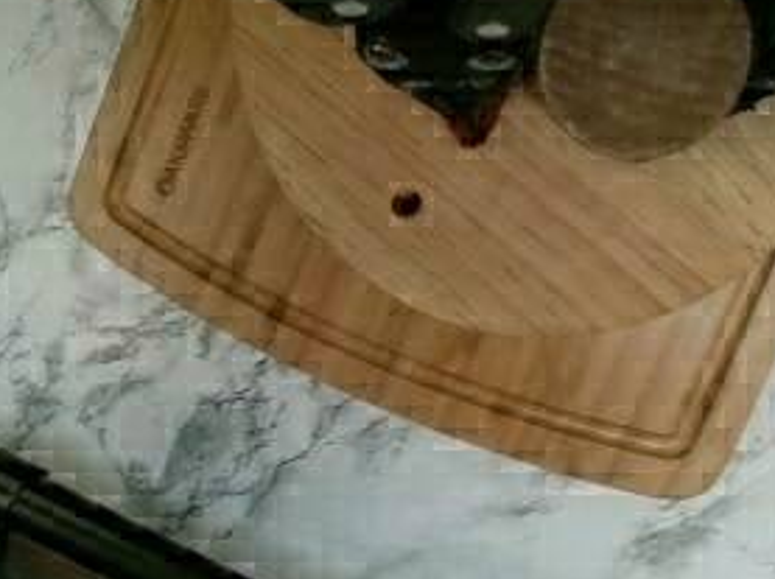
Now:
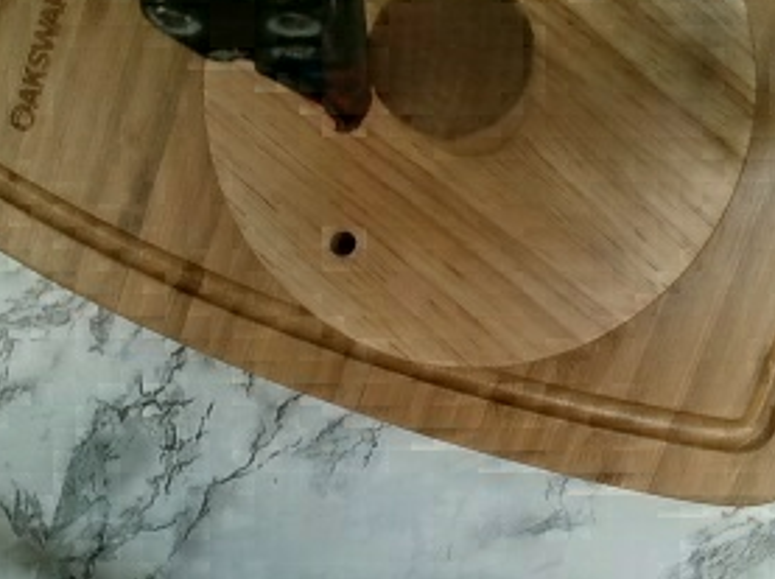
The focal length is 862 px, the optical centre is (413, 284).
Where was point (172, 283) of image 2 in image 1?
[265, 311]
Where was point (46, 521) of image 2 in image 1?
[152, 484]
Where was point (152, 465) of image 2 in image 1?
[236, 446]
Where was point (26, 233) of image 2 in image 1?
[161, 268]
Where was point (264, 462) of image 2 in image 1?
[320, 449]
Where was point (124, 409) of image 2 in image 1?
[219, 403]
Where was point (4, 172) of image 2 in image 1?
[147, 223]
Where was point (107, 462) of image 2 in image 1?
[203, 442]
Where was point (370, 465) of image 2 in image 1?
[400, 456]
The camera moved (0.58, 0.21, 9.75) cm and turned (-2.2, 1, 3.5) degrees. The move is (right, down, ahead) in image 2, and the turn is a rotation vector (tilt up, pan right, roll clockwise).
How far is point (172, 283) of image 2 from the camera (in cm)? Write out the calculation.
Match in image 1: (265, 311)
Lens distortion: small
Without the rotation = (265, 311) rotated by (2.2, -1, -3.5) degrees = (250, 287)
Shift in x = 250 - 172 = 78 px
Pixels from centre = 250 - 413 = -163 px
Depth = (focal length * move right - pixels from centre * move ahead) / shift = (862 * 0.58 - (-163) * 9.75) / 78 = (499.96 - (-1589.25)) / 78 = 2089.21 / 78 = 26.8 cm
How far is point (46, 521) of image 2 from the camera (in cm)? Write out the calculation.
Match in image 1: (152, 484)
Lens distortion: small
Without the rotation = (152, 484) rotated by (2.2, -1, -3.5) degrees = (149, 466)
Shift in x = 149 - 46 = 103 px
Pixels from centre = 149 - 413 = -264 px
Depth = (focal length * move right - pixels from centre * move ahead) / shift = (862 * 0.58 - (-264) * 9.75) / 103 = (499.96 - (-2574)) / 103 = 3073.96 / 103 = 29.8 cm
